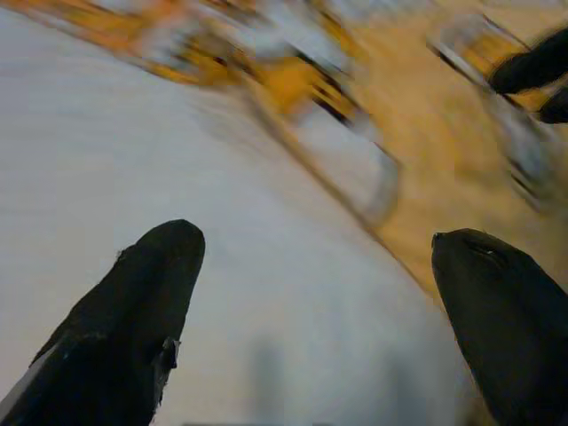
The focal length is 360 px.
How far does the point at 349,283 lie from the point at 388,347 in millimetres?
51

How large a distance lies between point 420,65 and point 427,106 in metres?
0.065

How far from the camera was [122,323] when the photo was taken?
0.202 ft

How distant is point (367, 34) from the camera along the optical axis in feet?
1.313

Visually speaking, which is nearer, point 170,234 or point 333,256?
point 170,234

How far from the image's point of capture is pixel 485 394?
0.247 feet

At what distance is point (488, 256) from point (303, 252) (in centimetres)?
20.4

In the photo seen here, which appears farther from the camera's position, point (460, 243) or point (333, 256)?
point (333, 256)

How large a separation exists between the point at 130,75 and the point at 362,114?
0.303 m

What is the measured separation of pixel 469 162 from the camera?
302mm

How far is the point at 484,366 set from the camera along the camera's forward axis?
0.076 metres

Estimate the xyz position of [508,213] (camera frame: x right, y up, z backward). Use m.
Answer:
(0.188, -0.001, -0.305)

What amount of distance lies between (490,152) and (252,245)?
222mm

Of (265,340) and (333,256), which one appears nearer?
(265,340)

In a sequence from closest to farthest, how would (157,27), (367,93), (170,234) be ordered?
(170,234) → (367,93) → (157,27)

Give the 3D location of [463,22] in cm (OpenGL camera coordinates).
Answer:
(20.1, 21.7, -40.9)

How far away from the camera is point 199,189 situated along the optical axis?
0.323 meters

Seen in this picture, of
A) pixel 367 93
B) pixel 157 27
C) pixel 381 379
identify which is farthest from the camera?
pixel 157 27

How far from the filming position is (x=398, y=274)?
0.276 m

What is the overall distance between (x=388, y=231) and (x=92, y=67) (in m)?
0.421

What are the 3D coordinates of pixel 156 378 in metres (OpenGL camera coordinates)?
(-0.026, -0.033, -0.072)

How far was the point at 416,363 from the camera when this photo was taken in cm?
25.1

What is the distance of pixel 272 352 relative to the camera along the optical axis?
23.8 centimetres
